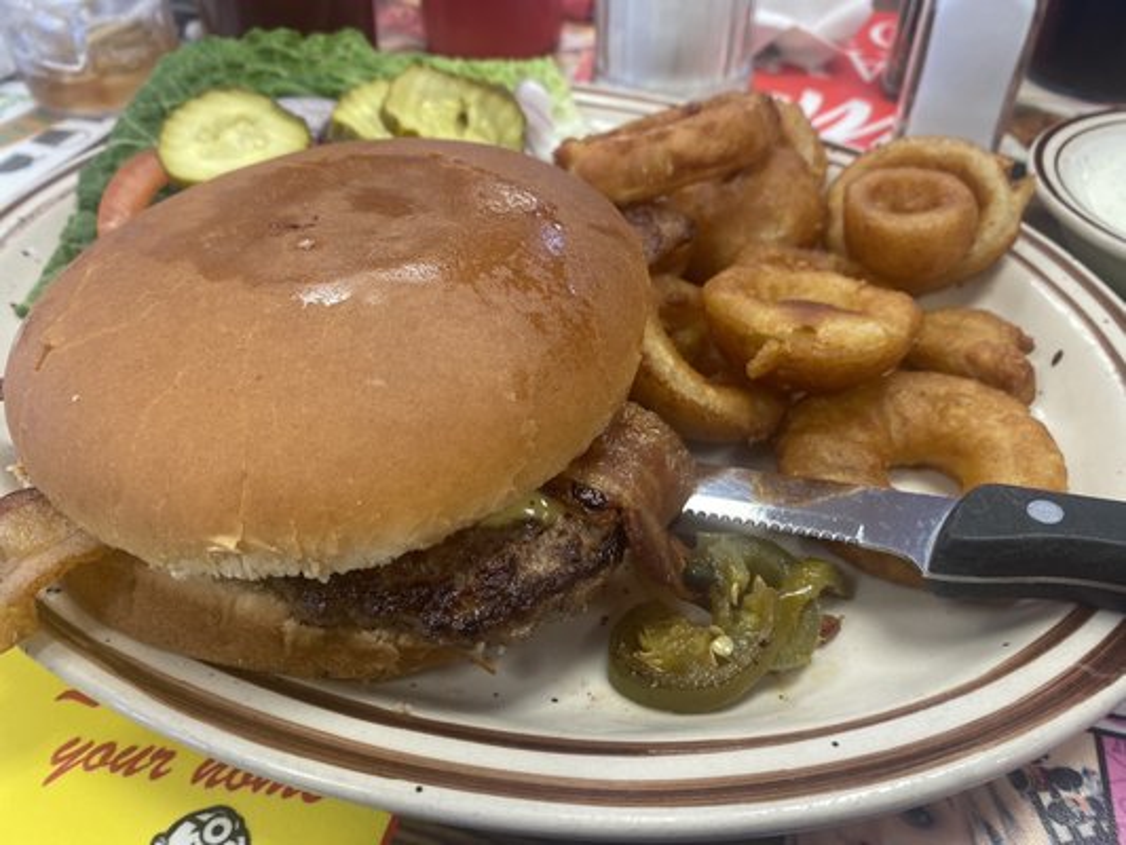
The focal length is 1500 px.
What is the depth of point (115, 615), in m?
0.276
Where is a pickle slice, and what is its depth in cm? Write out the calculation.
Position in the image: (227, 134)
Edge pixels: (157, 148), (303, 121)
Apparent span = sqrt((303 - 157)^2 + (148 - 121)^2) = 148 px
Real span: about 4.1 cm
Depth = focal length * real span / apparent span = 1500 * 4.1 / 148 = 41.6 cm
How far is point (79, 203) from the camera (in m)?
0.396
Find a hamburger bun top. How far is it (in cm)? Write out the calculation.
Position in the image: (328, 355)
Edge pixels: (17, 438), (645, 273)
Apparent span = sqrt((645 - 17)^2 + (438 - 273)^2) = 649 px
Real span: about 11.7 cm
Depth = focal length * real span / apparent span = 1500 * 11.7 / 649 = 27.0 cm
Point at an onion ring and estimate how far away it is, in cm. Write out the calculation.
Position in the image: (917, 440)
Edge pixels: (776, 444), (1053, 440)
Apparent span = sqrt((1053 - 776)^2 + (444 - 440)^2) = 277 px
Real span: about 6.1 cm
Depth = focal length * real span / apparent span = 1500 * 6.1 / 277 = 33.0 cm
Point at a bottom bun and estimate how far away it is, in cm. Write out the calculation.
Position in the image: (239, 624)
Edge pixels: (66, 586), (463, 658)
Apparent span = sqrt((463 - 66)^2 + (658 - 586)^2) = 403 px
Real span: about 7.4 cm
Depth = focal length * real span / apparent span = 1500 * 7.4 / 403 = 27.5 cm
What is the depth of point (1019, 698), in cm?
25.9
